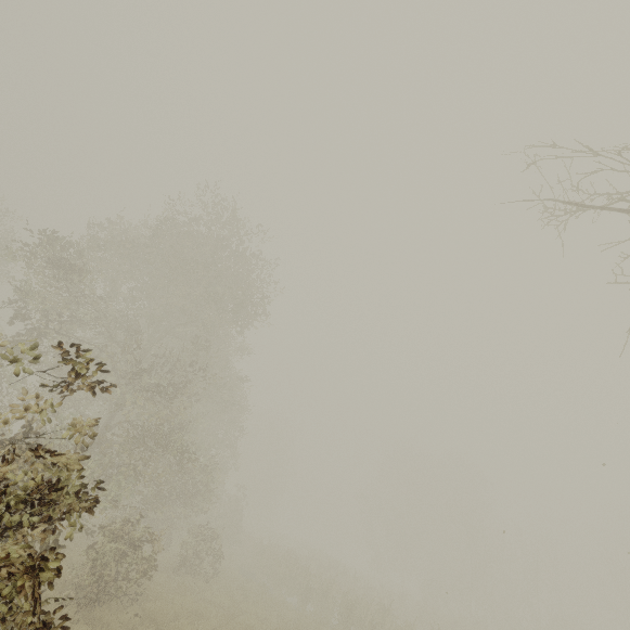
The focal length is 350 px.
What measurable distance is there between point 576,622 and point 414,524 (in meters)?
17.1

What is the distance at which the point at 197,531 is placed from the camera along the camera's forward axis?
16943 mm

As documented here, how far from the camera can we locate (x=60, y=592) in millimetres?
9798

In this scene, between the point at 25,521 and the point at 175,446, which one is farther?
the point at 175,446

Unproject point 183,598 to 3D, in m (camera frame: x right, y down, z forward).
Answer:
(-4.41, 9.41, 11.83)

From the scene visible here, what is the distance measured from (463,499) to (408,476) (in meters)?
7.29

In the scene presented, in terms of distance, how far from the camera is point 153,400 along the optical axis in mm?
14721

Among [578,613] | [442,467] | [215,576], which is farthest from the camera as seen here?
[442,467]

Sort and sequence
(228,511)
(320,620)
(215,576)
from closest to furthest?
(320,620), (215,576), (228,511)

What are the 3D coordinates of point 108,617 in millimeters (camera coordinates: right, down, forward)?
(-5243, 7636, 8942)

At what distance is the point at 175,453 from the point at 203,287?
8.19 m

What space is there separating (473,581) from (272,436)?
30.9m

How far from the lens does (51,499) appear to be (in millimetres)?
2809

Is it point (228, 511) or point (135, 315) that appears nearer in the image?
point (135, 315)

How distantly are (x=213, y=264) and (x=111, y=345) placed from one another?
6442mm

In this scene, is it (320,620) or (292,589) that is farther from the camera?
(292,589)

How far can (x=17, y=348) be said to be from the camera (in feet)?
44.3
